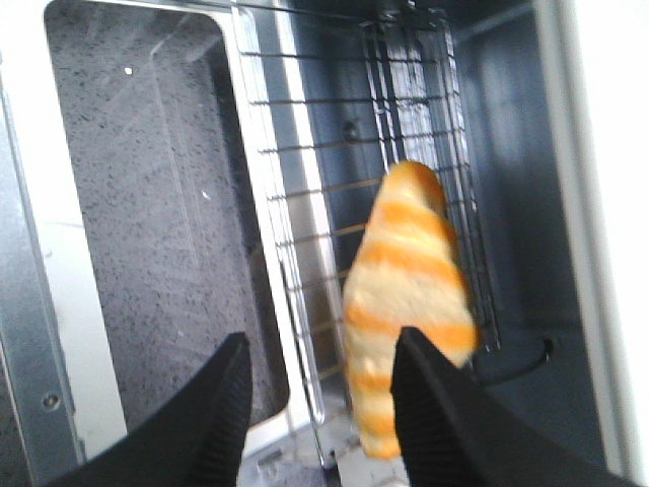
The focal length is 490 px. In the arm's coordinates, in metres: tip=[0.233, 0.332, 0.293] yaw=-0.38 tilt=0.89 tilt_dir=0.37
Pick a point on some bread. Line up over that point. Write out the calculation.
Bread: pixel (404, 279)
Spot straight below the gripper: (112, 357)
Error right in the picture: about 0.108 m
Error up in the picture: about 0.032 m
Picture right, in the arm's axes = (cos(yaw), sin(yaw)) = (cos(-0.38), sin(-0.38)) = (0.929, -0.371)
Picture up, in the arm's axes = (-sin(yaw), cos(yaw)) = (0.371, 0.929)
Move = error right * picture right + error up * picture up = 0.108 * (0.929, -0.371) + 0.032 * (0.371, 0.929) = (0.112, -0.010) m
Goal = tip + move = (0.233, 0.332) + (0.112, -0.010) = (0.345, 0.322) m
Length of the move = sqrt(0.112^2 + (-0.010)^2) = 0.112 m
Lined up already (within 0.02 m)? 0.112 >= 0.02, so no
